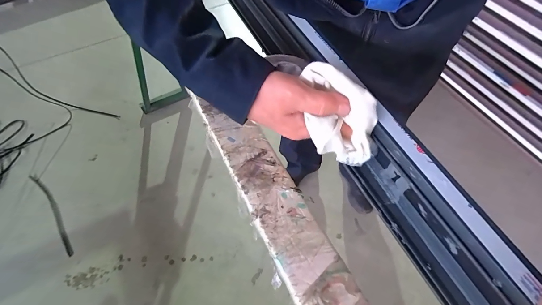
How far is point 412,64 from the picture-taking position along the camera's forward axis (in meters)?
0.480

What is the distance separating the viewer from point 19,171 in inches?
48.94

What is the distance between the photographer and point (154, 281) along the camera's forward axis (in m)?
0.980

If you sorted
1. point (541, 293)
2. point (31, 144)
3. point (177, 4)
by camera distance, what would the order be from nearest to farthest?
point (541, 293), point (177, 4), point (31, 144)

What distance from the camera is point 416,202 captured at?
25.2 cm

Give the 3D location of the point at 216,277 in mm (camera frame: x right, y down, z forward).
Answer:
(-212, 485, 977)

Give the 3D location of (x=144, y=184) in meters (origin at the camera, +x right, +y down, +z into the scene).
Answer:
(-0.582, 0.149, 1.161)

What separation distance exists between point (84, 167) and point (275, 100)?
1340 mm

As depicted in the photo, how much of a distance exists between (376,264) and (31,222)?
59.58 inches

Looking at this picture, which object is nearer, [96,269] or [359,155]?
[359,155]

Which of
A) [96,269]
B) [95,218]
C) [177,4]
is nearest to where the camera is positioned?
[177,4]

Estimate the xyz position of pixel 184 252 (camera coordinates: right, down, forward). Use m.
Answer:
(-0.352, 0.411, 1.035)

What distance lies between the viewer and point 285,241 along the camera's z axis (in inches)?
10.80

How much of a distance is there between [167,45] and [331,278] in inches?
11.57

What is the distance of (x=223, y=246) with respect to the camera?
3.407 feet

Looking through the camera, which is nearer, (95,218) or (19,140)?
(95,218)

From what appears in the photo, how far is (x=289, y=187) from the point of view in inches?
11.92

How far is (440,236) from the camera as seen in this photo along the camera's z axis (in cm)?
23.9

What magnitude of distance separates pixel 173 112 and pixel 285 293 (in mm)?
1056

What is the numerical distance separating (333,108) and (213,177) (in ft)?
3.248

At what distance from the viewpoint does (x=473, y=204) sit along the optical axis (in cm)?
21.1

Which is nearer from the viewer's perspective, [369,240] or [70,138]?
[369,240]

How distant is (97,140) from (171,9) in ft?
4.401
